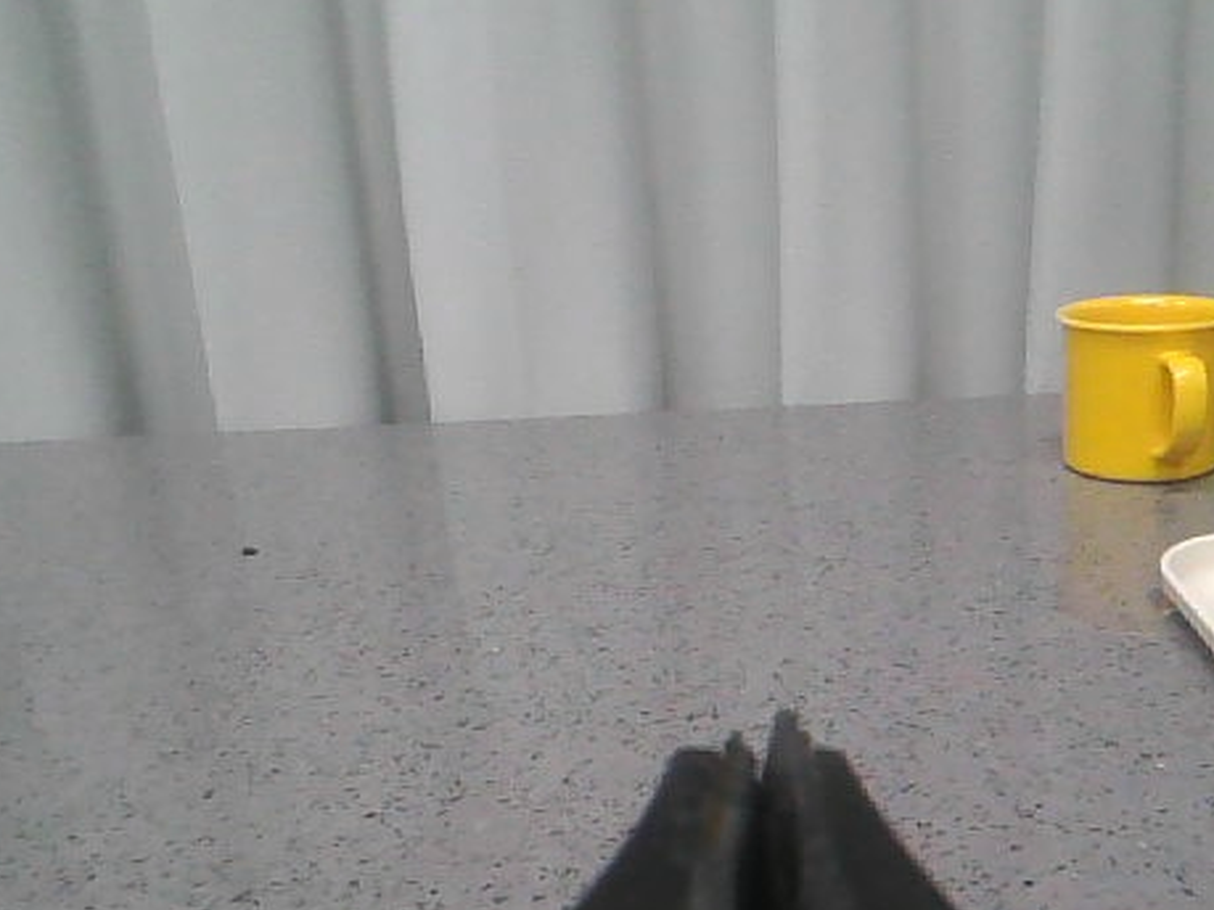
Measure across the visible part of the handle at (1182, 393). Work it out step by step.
Physical size: about 4.7 cm
Edges: (1177, 462), (1186, 352)
Apparent size = sqrt((1186 - 1177)^2 + (462 - 352)^2) = 110 px
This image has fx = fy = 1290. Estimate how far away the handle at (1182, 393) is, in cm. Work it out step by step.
Distance from the camera = focal length * physical size / apparent size = 1290 * 4.7 / 110 = 55.1 cm
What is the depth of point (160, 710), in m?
0.39
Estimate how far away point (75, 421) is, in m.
0.71
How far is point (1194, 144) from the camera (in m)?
0.69
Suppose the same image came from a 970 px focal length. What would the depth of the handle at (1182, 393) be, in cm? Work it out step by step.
Distance from the camera = focal length * physical size / apparent size = 970 * 4.7 / 110 = 41.4 cm
